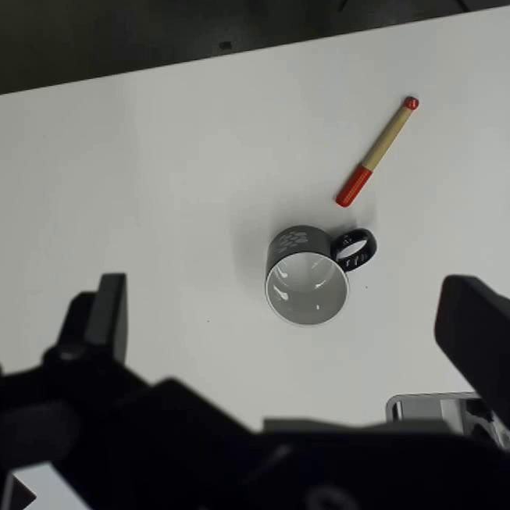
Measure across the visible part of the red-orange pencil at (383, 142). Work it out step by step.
Real span ≈ 13.9 cm
Opposite edges: (339, 205), (415, 98)
Span in pixels = sqrt((415 - 339)^2 + (205 - 98)^2) = 131 px
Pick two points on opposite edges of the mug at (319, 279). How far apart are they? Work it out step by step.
Real span ≈ 10.8 cm
Opposite edges: (317, 323), (322, 230)
Span in pixels = sqrt((322 - 317)^2 + (323 - 230)^2) = 93 px
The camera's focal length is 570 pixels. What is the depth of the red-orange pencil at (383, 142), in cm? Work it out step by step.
Distance = focal length * real span / span in pixels = 570 * 13.9 / 131 = 60.5 cm
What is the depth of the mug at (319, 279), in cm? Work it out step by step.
Distance = focal length * real span / span in pixels = 570 * 10.8 / 93 = 66.2 cm
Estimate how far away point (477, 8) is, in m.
1.300
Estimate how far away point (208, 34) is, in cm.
144.3
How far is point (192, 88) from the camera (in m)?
0.666
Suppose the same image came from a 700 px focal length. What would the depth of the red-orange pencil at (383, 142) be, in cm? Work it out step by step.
Distance = focal length * real span / span in pixels = 700 * 13.9 / 131 = 74.3 cm
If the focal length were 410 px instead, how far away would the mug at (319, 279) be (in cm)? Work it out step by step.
Distance = focal length * real span / span in pixels = 410 * 10.8 / 93 = 47.6 cm
